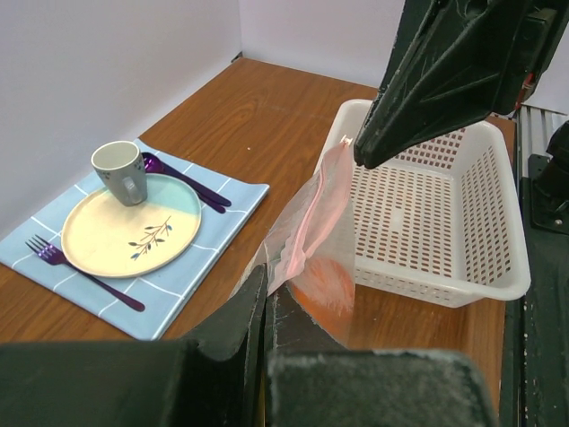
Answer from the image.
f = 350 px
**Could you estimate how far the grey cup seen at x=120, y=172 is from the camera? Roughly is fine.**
20 inches

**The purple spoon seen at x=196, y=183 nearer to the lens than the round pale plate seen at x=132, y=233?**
no

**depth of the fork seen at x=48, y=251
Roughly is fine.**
20 inches

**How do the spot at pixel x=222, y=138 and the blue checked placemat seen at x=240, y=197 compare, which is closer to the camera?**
the blue checked placemat seen at x=240, y=197

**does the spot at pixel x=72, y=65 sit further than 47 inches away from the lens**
no

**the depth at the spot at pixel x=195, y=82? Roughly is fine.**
33 inches

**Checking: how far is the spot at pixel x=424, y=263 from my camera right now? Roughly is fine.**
20 inches

